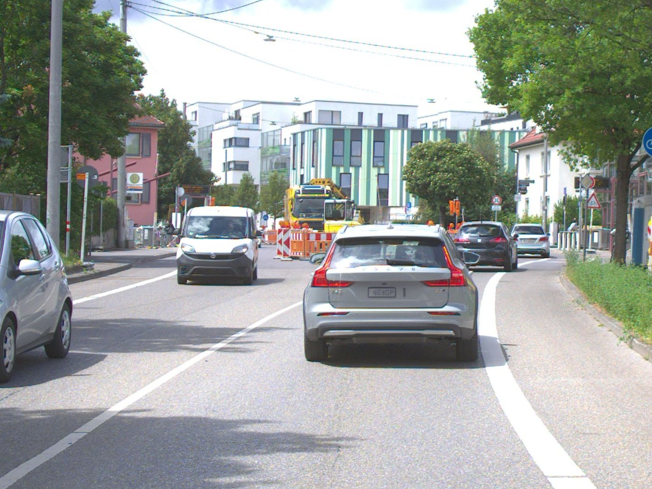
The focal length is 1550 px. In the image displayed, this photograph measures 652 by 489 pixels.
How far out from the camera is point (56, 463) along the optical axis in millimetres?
9634

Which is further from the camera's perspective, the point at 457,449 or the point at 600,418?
the point at 600,418

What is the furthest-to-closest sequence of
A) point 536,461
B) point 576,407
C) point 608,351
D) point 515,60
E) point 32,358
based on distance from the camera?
point 515,60, point 608,351, point 32,358, point 576,407, point 536,461

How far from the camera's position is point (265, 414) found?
12250mm

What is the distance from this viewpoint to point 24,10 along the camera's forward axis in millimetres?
49050

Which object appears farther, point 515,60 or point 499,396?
point 515,60

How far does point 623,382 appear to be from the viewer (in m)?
14.7

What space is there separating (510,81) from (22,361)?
3208 cm

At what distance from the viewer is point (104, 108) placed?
177 feet

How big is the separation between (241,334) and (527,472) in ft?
36.5

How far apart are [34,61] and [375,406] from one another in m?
44.1

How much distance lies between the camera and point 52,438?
35.4ft

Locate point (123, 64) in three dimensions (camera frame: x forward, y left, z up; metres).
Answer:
(54.04, 7.05, 6.25)

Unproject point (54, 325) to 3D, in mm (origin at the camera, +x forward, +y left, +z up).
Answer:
(15585, 2727, -813)

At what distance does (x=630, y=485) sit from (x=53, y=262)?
25.7 ft

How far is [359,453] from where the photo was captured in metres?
10.2

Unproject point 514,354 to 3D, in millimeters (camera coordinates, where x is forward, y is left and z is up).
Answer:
(17647, -2153, -1251)

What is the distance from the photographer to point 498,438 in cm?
1092

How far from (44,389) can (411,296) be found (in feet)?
12.4

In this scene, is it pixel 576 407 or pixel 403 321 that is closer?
pixel 576 407

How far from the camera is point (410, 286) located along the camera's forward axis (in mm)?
15414

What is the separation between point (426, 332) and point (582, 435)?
170 inches

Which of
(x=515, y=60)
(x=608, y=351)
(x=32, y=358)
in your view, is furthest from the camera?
(x=515, y=60)
